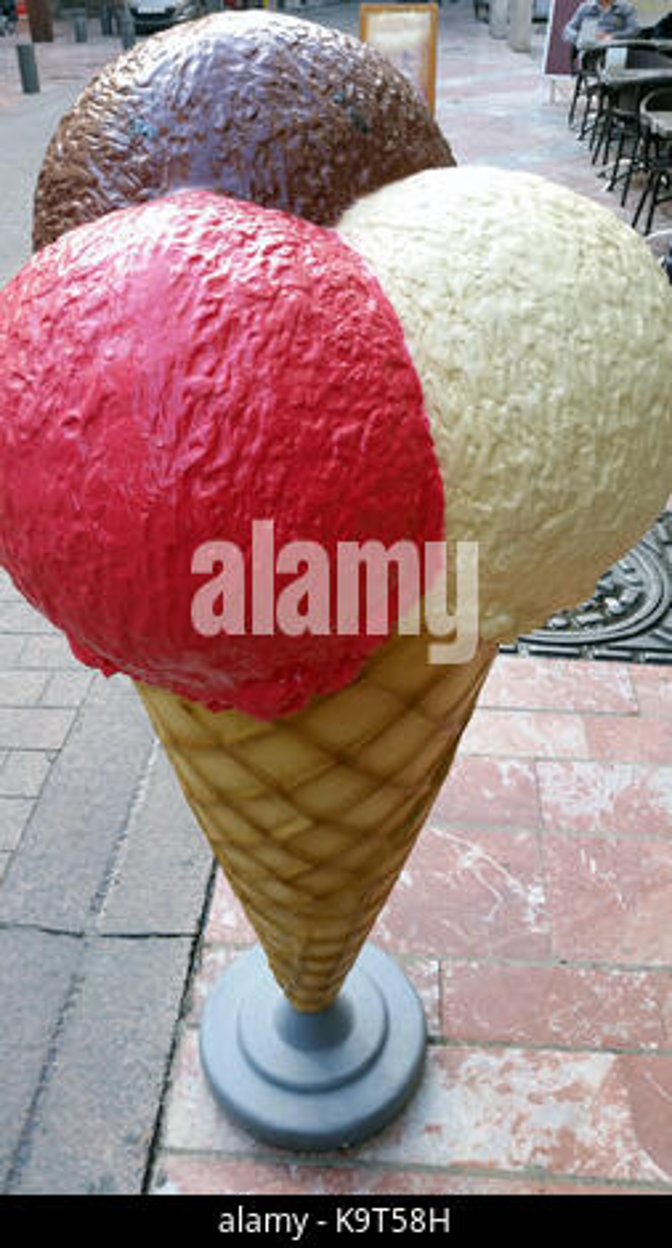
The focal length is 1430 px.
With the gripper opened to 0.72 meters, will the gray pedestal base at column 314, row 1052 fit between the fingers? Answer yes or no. yes
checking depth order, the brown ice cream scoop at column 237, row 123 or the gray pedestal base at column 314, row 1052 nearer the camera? the brown ice cream scoop
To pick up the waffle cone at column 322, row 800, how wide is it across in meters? 0.46 meters
